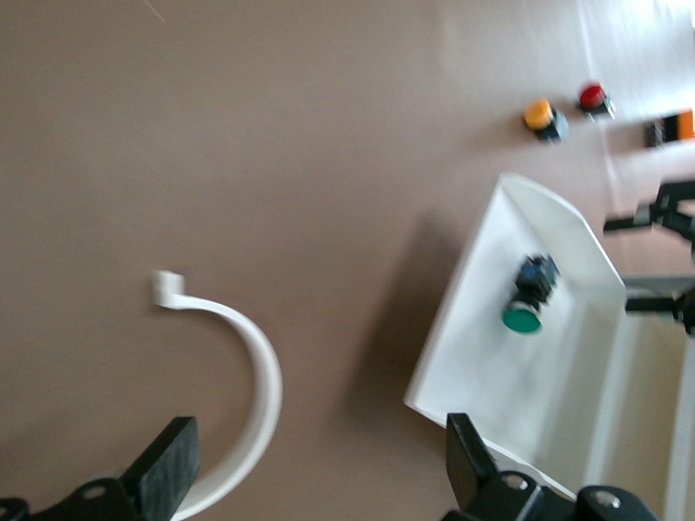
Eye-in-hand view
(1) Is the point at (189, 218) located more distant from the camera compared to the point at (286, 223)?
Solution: No
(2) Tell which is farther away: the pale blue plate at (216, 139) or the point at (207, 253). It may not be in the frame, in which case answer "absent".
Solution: absent
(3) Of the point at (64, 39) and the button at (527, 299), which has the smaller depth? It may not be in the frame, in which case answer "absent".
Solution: The point at (64, 39)
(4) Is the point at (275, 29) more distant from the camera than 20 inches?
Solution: No
